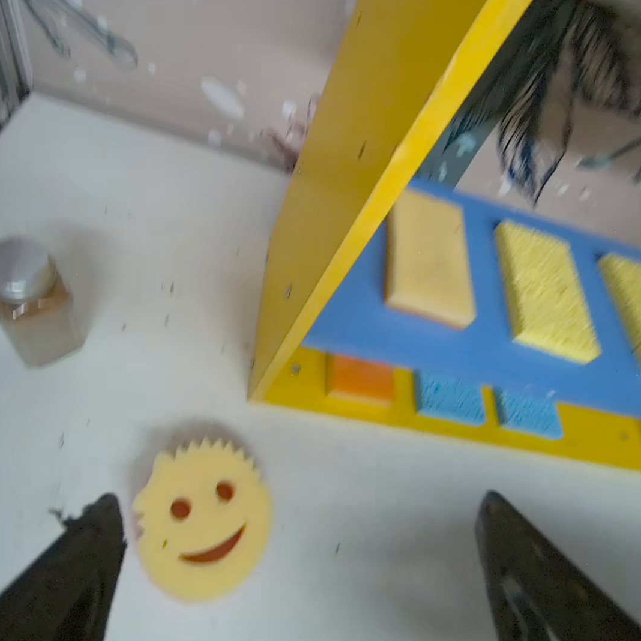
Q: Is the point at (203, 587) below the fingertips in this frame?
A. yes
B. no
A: A.
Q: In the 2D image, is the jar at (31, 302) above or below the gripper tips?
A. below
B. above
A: B.
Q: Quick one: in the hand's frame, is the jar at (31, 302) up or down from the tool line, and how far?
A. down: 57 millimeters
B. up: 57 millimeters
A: A.
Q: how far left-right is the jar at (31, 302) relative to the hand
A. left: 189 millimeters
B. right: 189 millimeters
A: A.
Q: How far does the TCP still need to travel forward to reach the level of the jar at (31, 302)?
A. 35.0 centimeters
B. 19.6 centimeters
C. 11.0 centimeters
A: B.
